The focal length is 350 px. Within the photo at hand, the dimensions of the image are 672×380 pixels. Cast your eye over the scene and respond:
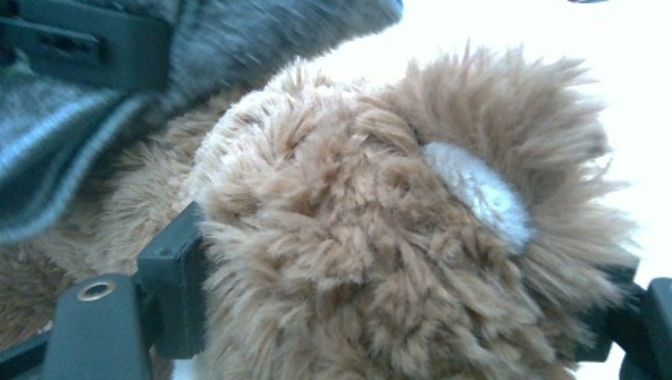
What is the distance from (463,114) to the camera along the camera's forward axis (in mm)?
64

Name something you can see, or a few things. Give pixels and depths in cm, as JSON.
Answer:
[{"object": "grey fabric", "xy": [236, 30], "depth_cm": 12.0}, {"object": "bear", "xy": [355, 238], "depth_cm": 5.8}]

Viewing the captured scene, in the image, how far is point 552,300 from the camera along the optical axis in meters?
0.061

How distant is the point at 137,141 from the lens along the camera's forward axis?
0.125 metres

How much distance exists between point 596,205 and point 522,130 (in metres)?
0.019

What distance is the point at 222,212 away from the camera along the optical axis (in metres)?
0.069

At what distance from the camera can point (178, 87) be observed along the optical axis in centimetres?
12.6

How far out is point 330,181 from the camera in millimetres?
63

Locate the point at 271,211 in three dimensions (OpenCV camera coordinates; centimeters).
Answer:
(-1.2, 0.4, 6.4)

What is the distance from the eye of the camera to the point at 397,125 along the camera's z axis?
0.066m

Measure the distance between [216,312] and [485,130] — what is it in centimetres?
6.2

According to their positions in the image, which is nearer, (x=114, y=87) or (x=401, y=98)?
(x=401, y=98)

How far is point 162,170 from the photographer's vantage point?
0.112m

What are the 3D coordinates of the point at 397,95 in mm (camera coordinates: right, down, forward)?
(12, -19, 70)

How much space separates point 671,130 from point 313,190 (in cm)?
21.2

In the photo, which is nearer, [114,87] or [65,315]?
[65,315]

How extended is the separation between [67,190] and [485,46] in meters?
0.143
